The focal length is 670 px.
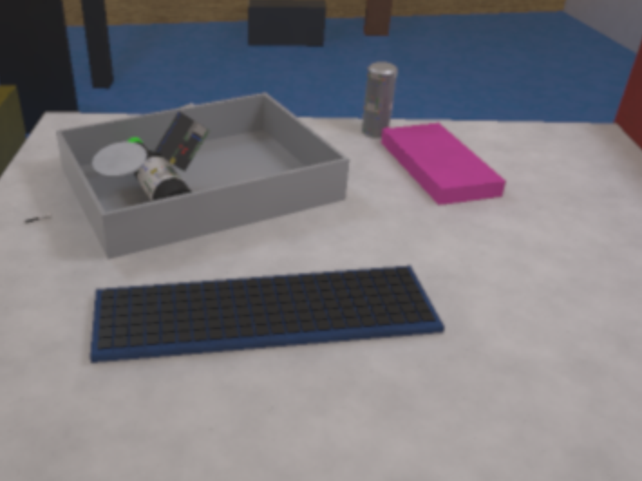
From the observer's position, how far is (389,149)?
1.267 m

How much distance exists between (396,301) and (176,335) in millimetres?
288

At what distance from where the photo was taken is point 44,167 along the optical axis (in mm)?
1152

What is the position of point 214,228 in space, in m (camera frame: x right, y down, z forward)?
(-0.163, -0.019, 1.011)

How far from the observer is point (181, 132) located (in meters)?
1.048

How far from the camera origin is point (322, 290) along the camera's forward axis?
0.893 metres

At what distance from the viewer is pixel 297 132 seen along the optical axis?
3.933 feet

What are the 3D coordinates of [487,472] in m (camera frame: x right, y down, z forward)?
(0.164, 0.232, 0.694)

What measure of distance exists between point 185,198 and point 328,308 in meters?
0.268

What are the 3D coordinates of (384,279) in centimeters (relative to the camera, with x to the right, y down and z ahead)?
(8.3, 5.2, 92.0)

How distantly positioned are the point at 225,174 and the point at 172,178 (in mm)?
155

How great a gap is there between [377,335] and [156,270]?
0.321 m

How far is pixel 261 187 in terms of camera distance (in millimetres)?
1016

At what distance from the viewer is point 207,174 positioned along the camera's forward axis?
1.158 meters

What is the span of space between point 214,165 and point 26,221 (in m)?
0.342

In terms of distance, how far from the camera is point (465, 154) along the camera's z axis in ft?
3.973

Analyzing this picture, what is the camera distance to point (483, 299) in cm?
92.8
